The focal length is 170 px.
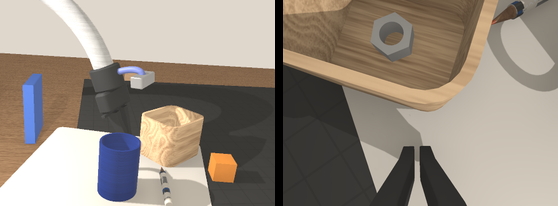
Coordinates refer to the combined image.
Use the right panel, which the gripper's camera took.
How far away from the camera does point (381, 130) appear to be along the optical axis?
149 millimetres

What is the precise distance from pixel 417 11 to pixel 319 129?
143mm

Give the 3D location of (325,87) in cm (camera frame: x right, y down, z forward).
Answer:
(-9.0, -1.4, 15.7)

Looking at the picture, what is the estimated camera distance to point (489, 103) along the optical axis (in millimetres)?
145

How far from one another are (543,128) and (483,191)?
0.241 feet

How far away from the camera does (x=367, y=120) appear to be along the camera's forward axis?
0.150 metres

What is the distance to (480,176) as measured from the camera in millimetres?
141

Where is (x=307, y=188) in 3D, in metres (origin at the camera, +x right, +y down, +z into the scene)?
(-0.102, 0.077, 0.150)

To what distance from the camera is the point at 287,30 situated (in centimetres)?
10.5

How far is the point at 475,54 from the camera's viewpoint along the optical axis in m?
0.060

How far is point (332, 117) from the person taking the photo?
15.4cm

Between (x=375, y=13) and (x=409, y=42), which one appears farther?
(x=375, y=13)

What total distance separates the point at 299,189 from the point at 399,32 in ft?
0.554

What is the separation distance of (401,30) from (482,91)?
89mm

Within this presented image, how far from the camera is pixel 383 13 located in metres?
0.155
